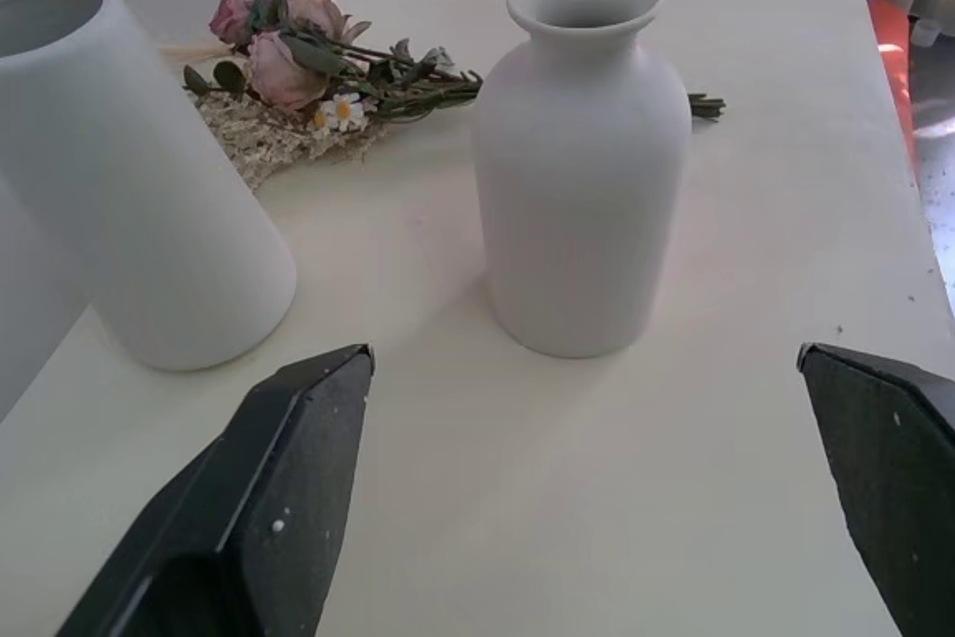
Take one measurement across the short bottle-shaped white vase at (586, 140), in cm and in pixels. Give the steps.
Real size ≈ 6.9 cm
Edges: (472, 140), (687, 140)
Size in the image = 687 - 472 = 215 px
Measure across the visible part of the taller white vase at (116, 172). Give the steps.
Real size ≈ 6.4 cm
Edges: (41, 224), (201, 116)
Size in the image = √((201 - 41)² + (224 - 116)²) = 193 px
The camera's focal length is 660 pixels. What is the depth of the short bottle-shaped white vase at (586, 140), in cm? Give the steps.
Depth = focal length · real size / size in the image = 660 · 6.9 / 215 = 21.2 cm
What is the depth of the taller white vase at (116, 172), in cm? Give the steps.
Depth = focal length · real size / size in the image = 660 · 6.4 / 193 = 21.9 cm
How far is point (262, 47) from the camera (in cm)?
31.3
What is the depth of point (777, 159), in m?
0.34
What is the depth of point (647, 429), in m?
0.25
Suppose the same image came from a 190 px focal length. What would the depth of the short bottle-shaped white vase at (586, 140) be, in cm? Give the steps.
Depth = focal length · real size / size in the image = 190 · 6.9 / 215 = 6.1 cm
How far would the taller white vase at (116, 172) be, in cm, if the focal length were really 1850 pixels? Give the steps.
Depth = focal length · real size / size in the image = 1850 · 6.4 / 193 = 61.3 cm
